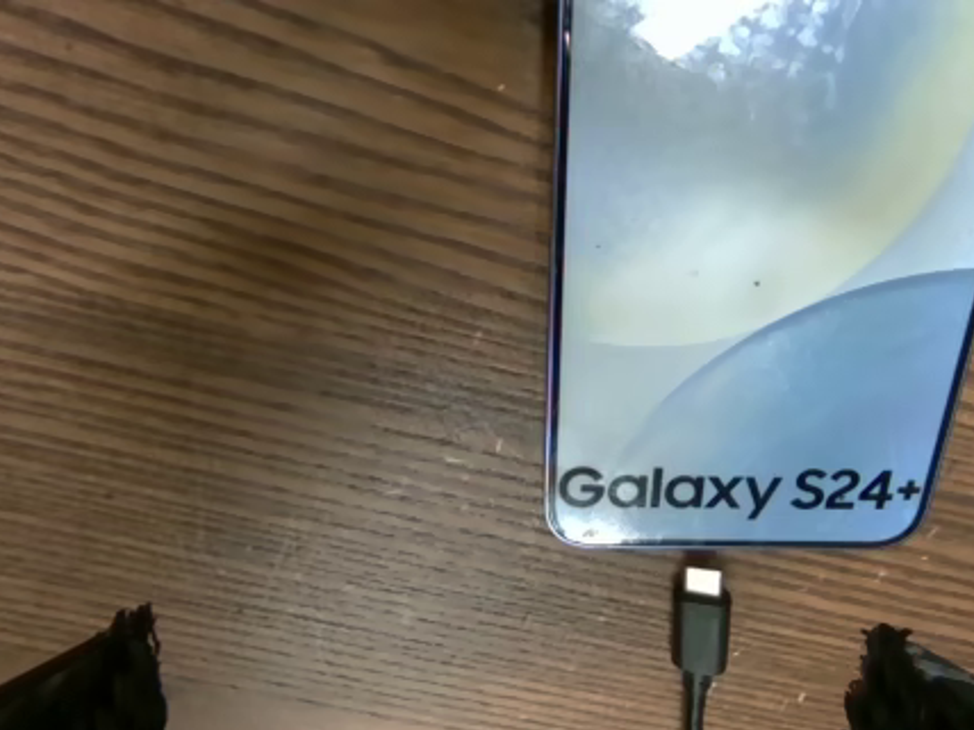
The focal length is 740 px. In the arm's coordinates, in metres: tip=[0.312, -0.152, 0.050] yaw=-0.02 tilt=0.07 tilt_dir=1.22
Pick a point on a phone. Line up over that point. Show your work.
Phone: at (793, 133)
Going straight down, the gripper lands at: (508, 465)
Gap right in the picture ≈ 0.046 m
Gap up in the picture ≈ 0.064 m
Picture right, in the arm's axes = (cos(yaw), sin(yaw)) = (cos(-0.02), sin(-0.02)) = (1.000, -0.020)
Picture up, in the arm's axes = (-sin(yaw), cos(yaw)) = (0.020, 1.000)
Move = gap right × picture right + gap up × picture up = 0.046 × (1.000, -0.020) + 0.064 × (0.020, 1.000) = (0.047, 0.063) m
Target = tip + move = (0.312, -0.152) + (0.047, 0.063) = (0.359, -0.089) m
Distance to move = √(0.047² + 0.063²) = 0.079 m
Lined up already (within 0.02 m)? 0.079 ≥ 0.02, so no
